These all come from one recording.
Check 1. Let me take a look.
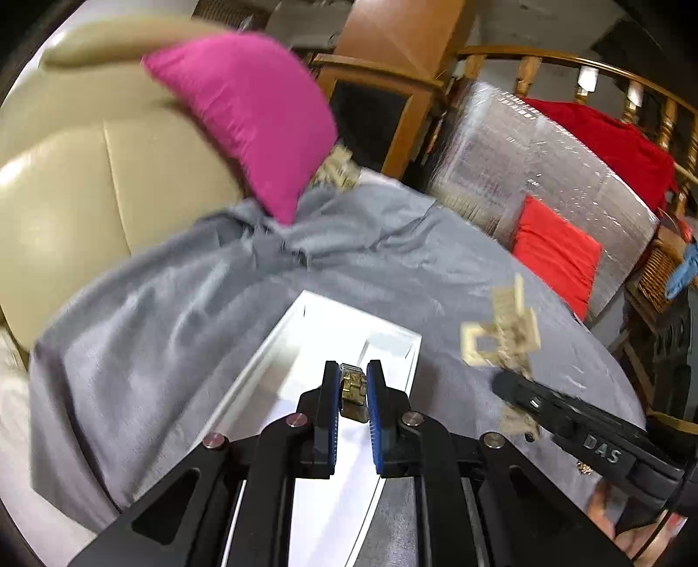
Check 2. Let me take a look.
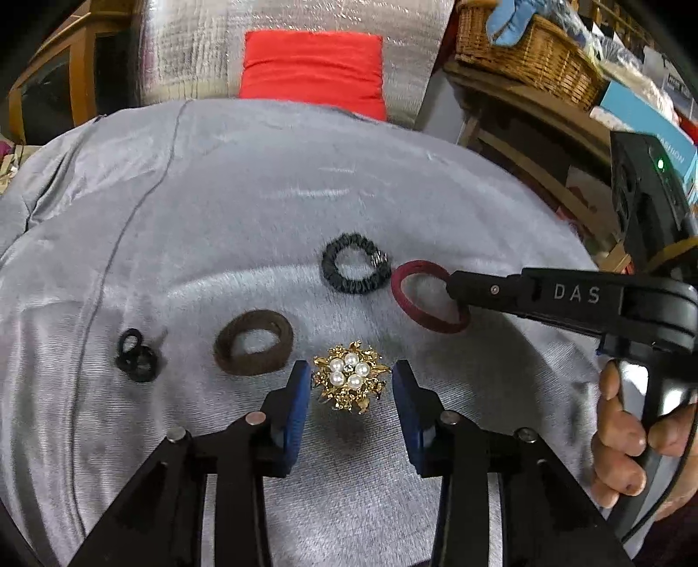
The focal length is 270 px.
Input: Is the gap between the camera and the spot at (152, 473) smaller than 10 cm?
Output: yes
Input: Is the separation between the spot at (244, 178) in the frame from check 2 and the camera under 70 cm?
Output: yes
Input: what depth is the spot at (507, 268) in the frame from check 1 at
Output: 57.7 cm
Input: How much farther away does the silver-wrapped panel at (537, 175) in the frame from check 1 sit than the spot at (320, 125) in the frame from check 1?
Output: 27.0 cm
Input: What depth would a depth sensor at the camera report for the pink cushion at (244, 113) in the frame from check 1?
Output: 29.5 cm
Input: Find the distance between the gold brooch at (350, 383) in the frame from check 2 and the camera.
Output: 11.9 cm
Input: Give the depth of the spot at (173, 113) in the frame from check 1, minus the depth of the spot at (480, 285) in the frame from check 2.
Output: 15.0 cm
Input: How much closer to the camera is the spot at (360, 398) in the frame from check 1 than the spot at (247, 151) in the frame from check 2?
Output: 22.3 cm
